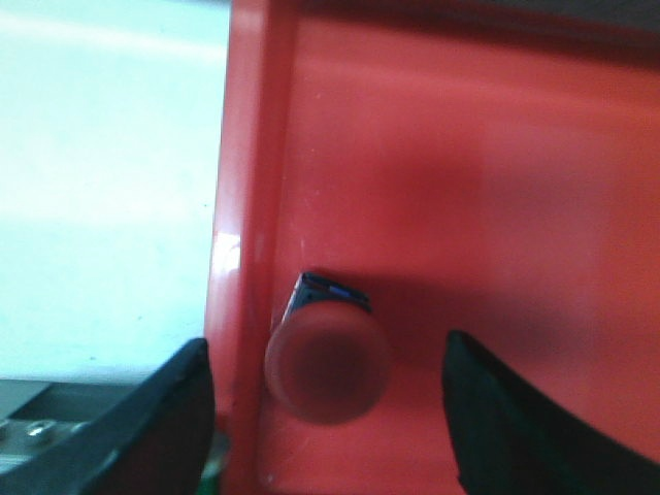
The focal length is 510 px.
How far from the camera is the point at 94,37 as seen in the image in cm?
20.6

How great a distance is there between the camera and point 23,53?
0.669 feet

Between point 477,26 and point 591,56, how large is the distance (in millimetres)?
51

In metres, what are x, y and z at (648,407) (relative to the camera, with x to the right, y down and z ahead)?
(0.147, 0.079, 0.235)

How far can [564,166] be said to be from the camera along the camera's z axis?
8.85 inches

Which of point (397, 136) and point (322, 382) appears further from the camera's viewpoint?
point (397, 136)

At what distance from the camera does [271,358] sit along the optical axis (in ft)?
0.476

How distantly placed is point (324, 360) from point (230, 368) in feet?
0.193

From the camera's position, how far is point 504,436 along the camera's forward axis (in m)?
0.082

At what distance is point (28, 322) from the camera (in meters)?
0.212

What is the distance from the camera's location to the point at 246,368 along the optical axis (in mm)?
198

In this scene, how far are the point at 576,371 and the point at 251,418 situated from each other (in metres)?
0.146

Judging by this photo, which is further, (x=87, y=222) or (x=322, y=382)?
(x=87, y=222)

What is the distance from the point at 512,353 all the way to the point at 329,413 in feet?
0.384

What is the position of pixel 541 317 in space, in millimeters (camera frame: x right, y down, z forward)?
(96, 36, 229)

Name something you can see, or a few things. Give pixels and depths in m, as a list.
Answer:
- red button (328, 369): 0.144 m
- red tray (495, 186): 0.223 m

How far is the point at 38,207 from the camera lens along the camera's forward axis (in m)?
0.209
